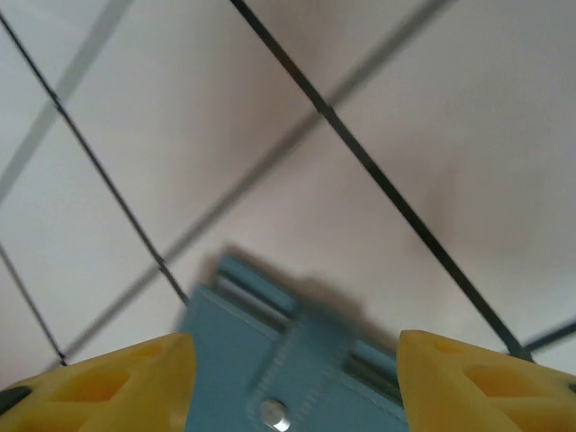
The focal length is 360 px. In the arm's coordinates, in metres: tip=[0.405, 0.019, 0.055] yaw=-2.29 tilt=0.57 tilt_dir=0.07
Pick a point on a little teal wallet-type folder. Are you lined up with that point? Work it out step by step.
Little teal wallet-type folder: pixel (284, 364)
Spot straight below the gripper: (341, 305)
Error right in the picture ≈ -0.021 m
Error up in the picture ≈ -0.023 m
Picture right, in the arm's axes = (cos(yaw), sin(yaw)) = (cos(-2.29), sin(-2.29)) = (-0.659, -0.752)
Picture up, in the arm's axes = (-sin(yaw), cos(yaw)) = (0.752, -0.659)
Move = error right · picture right + error up · picture up = -0.021 · (-0.659, -0.752) + (-0.023) · (0.752, -0.659) = (-0.003, 0.031) m
Target = tip + move = (0.405, 0.019) + (-0.003, 0.031) = (0.402, 0.050) m
Distance to move = √((-0.003)² + 0.031²) = 0.031 m
Lined up (within 0.02 m)? 0.031 ≥ 0.02, so no
